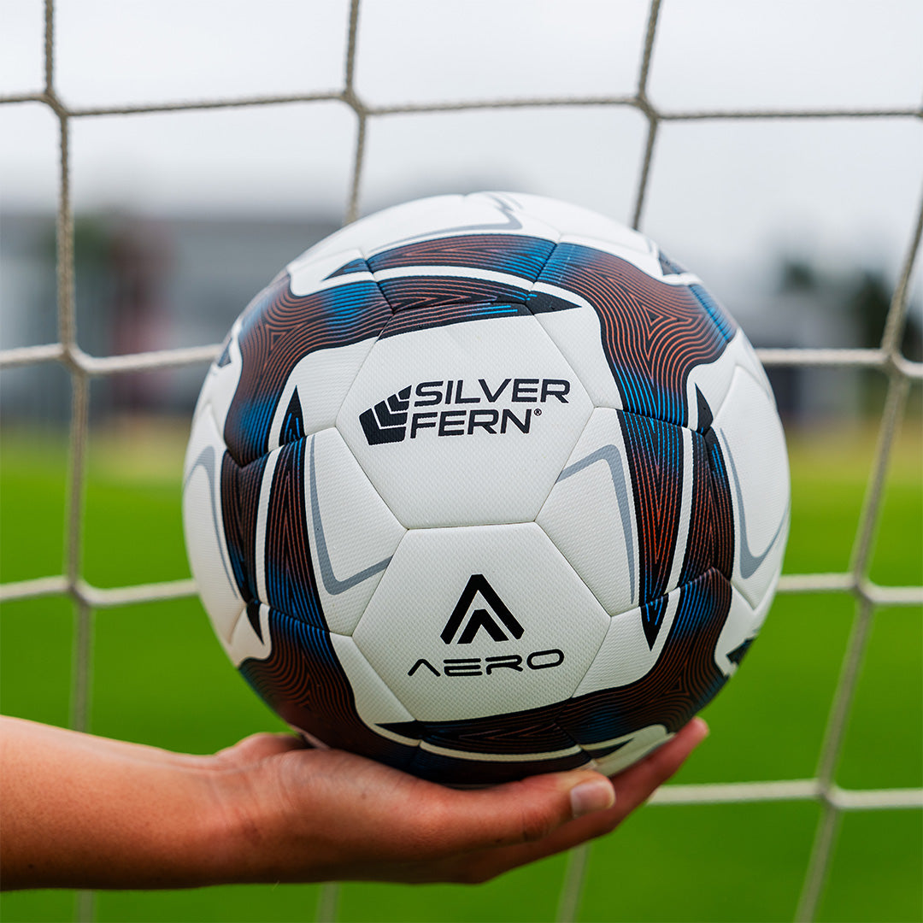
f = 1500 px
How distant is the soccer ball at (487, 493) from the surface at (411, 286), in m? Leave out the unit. 0.085
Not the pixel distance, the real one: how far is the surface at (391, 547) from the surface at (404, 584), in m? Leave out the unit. 0.014
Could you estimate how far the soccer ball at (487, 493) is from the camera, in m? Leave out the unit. 0.524
